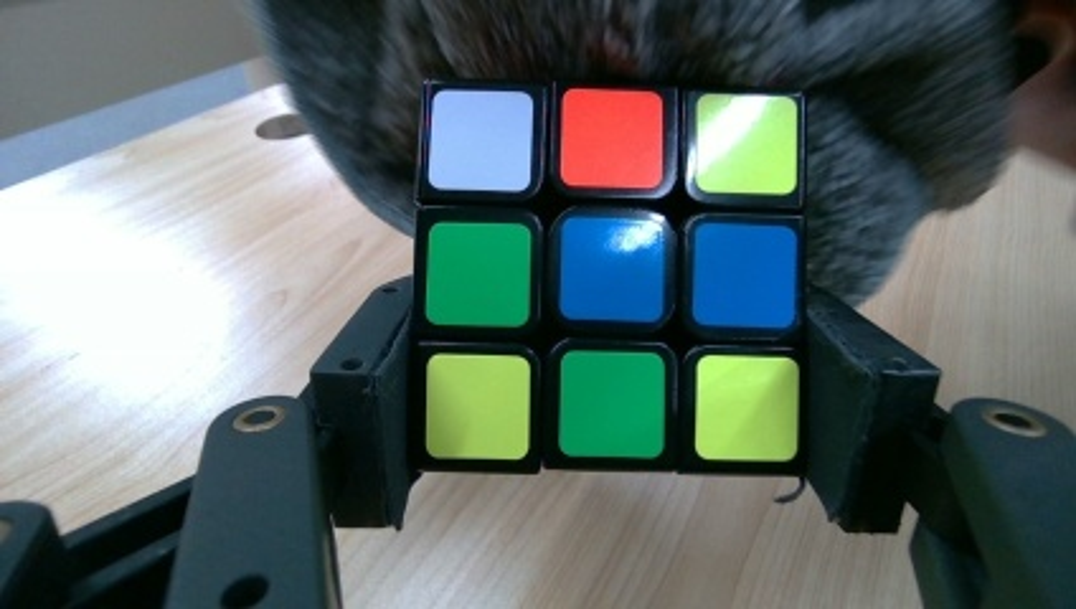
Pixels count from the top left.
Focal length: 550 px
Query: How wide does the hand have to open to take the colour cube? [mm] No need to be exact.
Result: about 61 mm
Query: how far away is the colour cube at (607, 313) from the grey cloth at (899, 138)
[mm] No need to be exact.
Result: about 75 mm
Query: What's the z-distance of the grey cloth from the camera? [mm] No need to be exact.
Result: about 110 mm
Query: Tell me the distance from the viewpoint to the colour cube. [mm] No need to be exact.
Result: about 87 mm
